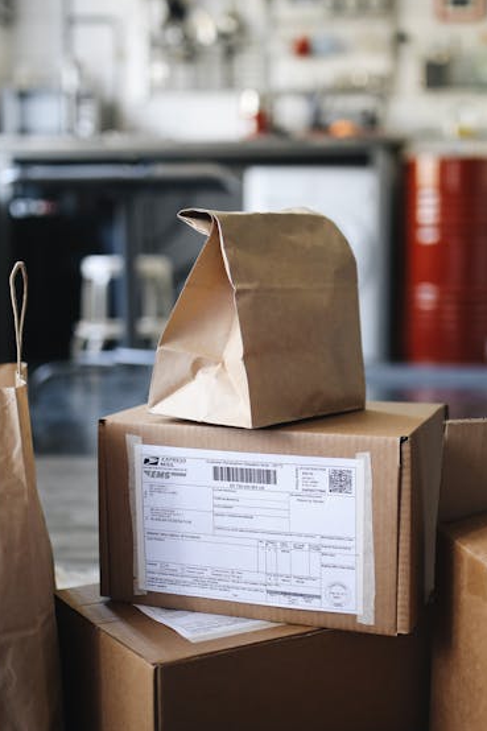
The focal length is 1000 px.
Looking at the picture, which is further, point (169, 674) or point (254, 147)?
point (254, 147)

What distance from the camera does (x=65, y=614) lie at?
1.25 m

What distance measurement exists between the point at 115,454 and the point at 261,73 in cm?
512

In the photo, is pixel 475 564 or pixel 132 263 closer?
pixel 475 564

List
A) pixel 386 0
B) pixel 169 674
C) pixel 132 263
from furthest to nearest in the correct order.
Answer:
1. pixel 386 0
2. pixel 132 263
3. pixel 169 674

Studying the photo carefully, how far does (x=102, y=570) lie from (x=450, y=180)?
424 cm

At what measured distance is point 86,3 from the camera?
6.02m

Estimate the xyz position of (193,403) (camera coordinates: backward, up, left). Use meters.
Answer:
(-1.18, -0.04, 0.06)

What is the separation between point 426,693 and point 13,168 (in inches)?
176

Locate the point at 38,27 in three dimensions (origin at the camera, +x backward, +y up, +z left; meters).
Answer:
(-6.08, 2.03, 1.23)

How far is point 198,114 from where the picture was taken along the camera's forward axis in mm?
6058

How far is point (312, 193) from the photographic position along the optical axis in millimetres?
5113

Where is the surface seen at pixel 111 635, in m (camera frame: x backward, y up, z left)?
(-1.14, -0.31, 0.15)

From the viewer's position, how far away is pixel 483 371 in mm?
4971

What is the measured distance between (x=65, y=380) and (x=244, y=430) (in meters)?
3.59

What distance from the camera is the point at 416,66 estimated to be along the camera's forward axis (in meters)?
5.89

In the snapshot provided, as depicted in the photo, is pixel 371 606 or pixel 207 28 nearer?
pixel 371 606

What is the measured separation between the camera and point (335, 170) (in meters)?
5.15

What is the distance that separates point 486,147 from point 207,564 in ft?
16.9

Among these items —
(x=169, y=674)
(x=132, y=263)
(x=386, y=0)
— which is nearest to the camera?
(x=169, y=674)

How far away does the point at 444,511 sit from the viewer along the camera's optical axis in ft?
3.95

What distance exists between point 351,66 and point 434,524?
514cm

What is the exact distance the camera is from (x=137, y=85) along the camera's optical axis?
6043 millimetres
